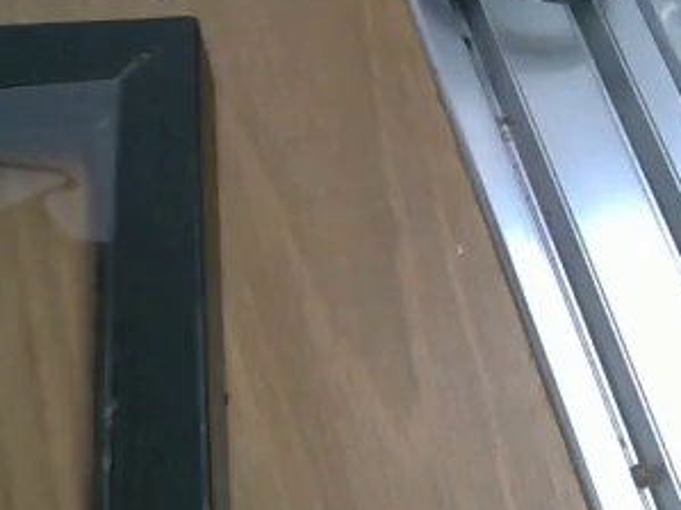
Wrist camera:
distance from camera to pixel (x=87, y=130)? 0.212 metres
At what distance from the camera does pixel (x=581, y=442) appear? 0.188 metres
Can you tell how far pixel (x=647, y=194) is from the camera? 0.218 metres
Depth reading at pixel (x=203, y=124)? 0.202 metres
distance camera pixel (x=372, y=185) 0.219 metres
Estimate how far pixel (x=203, y=124) lies from pixel (x=372, y=185) in the physical scene. 0.043 metres
